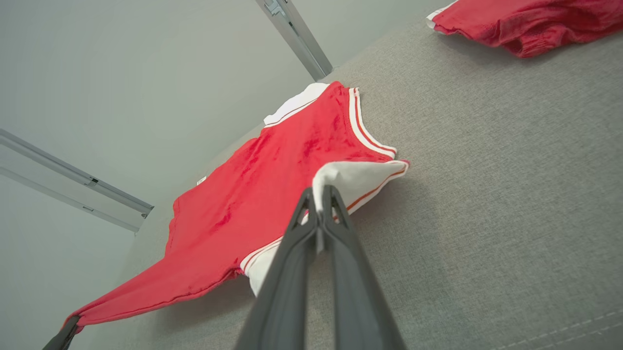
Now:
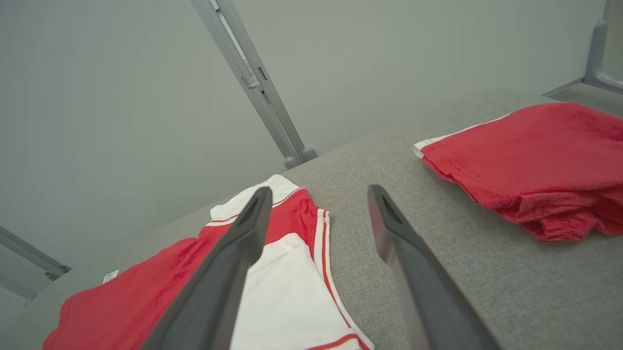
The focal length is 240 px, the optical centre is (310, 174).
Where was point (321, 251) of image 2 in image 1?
[355, 114]
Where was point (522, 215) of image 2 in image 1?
[503, 36]
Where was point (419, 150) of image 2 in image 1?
[431, 21]
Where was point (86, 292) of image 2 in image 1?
[188, 192]
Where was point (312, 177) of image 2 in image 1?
[342, 74]
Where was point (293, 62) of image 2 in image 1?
out of view
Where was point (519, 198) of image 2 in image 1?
[498, 21]
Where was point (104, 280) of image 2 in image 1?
[197, 183]
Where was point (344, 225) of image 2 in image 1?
[371, 95]
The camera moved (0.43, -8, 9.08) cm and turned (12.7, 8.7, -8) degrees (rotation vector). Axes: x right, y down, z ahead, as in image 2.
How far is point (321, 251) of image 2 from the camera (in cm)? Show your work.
Same point in image 1: (355, 114)
Lens distortion: small
Corrected for the turn = (355, 114) rotated by (-12.7, -8.7, 8) degrees = (321, 173)
Parallax in y = 173 - 251 = -78 px
Pixels from centre = 173 - 174 = -1 px
Depth = (focal length * move down - pixels from centre * move ahead) / parallax = (240 * (-8) - (-1) * 9.08) / (-78) = (-1920 - (-9.08)) / (-78) = -1910.92 / (-78) = 24.5 cm
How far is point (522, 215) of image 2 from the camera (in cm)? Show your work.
Same point in image 1: (503, 36)
Lens distortion: too large to triangulate
Depth by eye: about 16.5 cm
